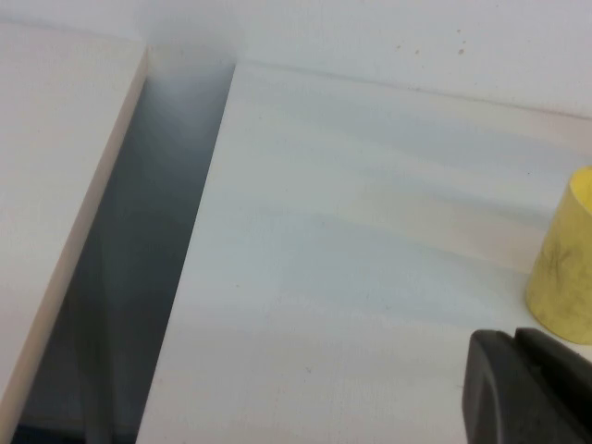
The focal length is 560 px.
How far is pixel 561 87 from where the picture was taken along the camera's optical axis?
596mm

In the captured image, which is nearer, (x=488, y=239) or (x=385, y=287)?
(x=385, y=287)

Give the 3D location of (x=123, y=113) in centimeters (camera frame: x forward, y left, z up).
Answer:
(50.6, 15.2, 10.5)

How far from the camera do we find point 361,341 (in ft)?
1.07

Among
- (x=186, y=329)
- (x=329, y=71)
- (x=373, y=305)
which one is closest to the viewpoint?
(x=186, y=329)

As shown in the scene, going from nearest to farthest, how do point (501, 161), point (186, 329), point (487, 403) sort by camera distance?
1. point (487, 403)
2. point (186, 329)
3. point (501, 161)

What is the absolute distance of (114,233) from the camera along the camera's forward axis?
778 mm

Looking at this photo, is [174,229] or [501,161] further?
[174,229]

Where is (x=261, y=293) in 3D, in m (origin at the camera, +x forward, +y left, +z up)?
(0.344, 0.019, -0.040)

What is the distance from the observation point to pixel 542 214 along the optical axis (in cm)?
45.7

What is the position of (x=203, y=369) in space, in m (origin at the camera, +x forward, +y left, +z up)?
(0.296, 0.047, -0.074)

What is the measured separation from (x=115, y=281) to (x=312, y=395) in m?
0.61

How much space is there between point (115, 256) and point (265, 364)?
0.56 meters

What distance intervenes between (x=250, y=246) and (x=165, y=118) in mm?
343

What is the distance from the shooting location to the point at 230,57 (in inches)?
23.96

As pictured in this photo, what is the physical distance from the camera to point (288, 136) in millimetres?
500

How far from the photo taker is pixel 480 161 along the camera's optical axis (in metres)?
0.51

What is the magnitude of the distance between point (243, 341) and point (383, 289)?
0.10 m

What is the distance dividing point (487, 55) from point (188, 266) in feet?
1.34

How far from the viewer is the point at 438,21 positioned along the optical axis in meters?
0.56

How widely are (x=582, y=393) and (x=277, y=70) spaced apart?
55.8 cm

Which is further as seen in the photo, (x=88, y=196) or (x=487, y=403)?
(x=88, y=196)

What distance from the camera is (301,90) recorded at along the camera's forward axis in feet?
1.89
